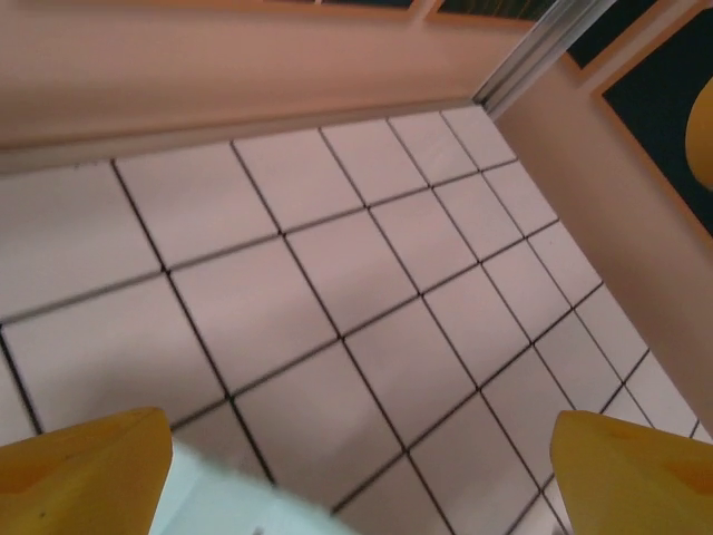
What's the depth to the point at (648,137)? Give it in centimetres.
55.0 cm
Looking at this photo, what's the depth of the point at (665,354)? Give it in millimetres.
595 mm
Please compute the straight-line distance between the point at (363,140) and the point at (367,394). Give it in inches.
10.6 in
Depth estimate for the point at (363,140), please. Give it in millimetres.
474 mm
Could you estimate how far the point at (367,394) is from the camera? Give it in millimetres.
345 mm
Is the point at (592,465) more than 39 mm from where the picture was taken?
Yes
